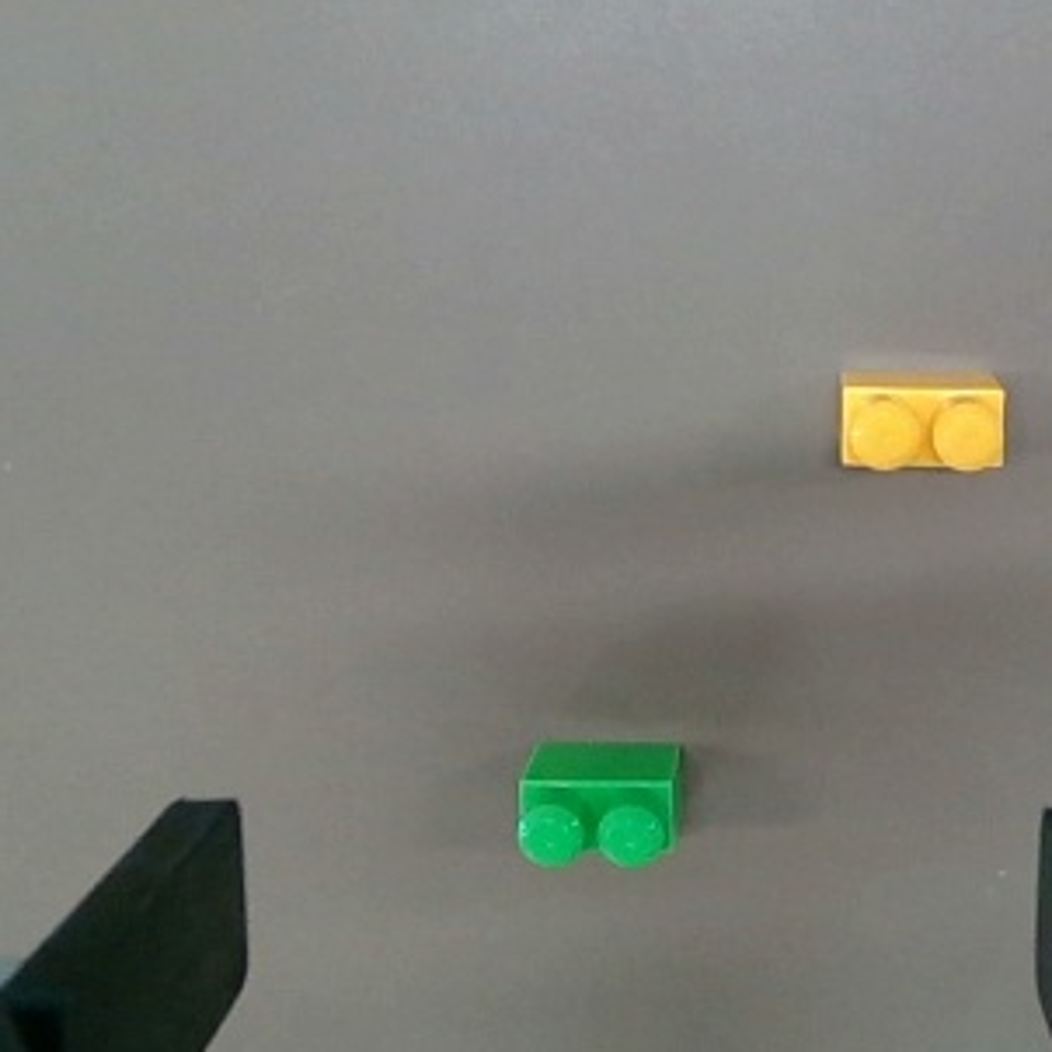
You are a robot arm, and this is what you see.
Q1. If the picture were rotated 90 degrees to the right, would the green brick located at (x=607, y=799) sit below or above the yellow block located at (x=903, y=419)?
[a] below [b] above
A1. b

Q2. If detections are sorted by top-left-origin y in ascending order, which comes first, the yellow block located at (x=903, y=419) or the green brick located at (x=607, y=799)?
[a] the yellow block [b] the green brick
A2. a

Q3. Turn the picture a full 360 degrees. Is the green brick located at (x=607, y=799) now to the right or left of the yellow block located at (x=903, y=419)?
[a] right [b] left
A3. b

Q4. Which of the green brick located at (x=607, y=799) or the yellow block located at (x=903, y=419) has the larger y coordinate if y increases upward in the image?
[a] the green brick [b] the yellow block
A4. b

